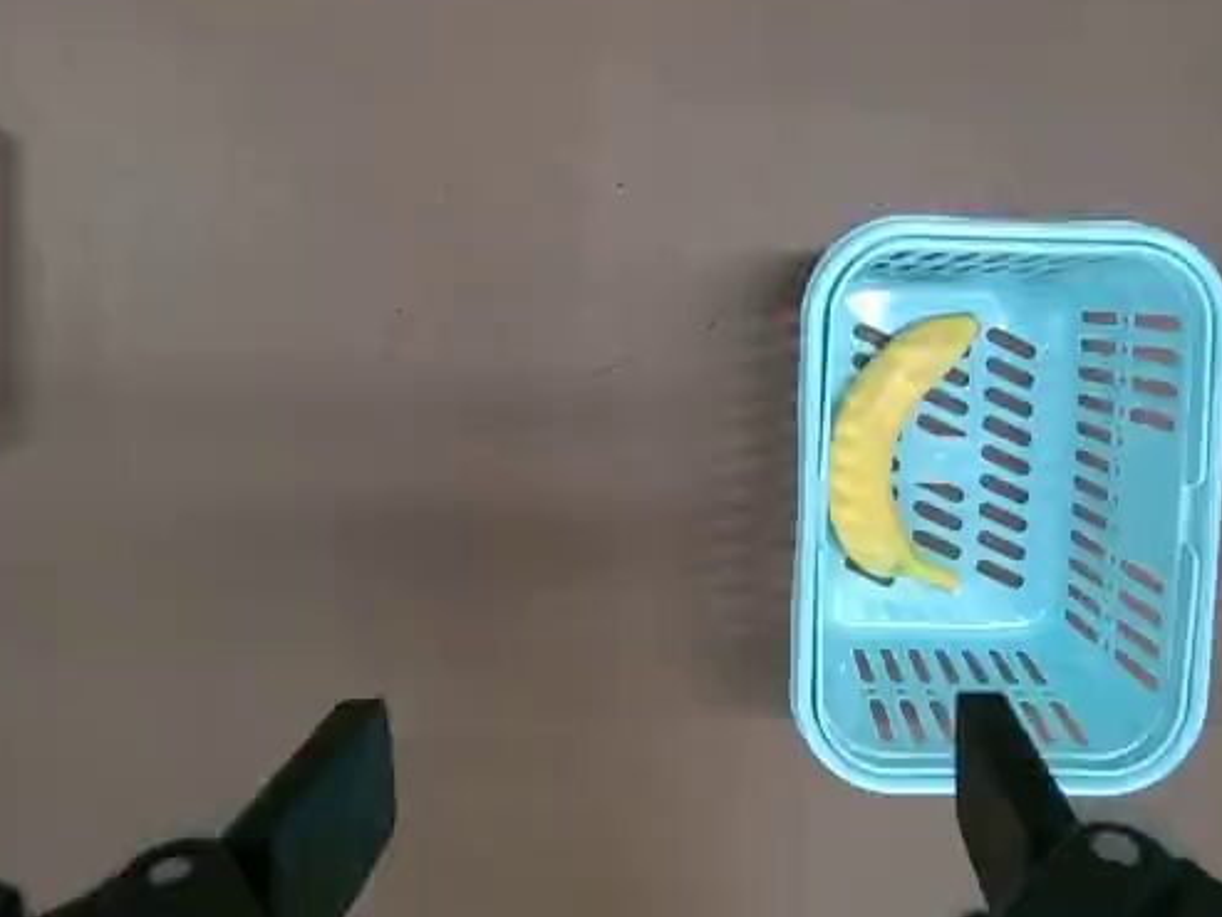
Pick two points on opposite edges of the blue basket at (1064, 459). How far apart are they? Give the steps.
Real size ≈ 19.8 cm
Edges: (802, 501), (1218, 514)
Size in pixels = √((1218 - 802)² + (514 - 501)²) = 416 px
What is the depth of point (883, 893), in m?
0.617
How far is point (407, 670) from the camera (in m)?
0.598
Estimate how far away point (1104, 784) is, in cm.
46.6
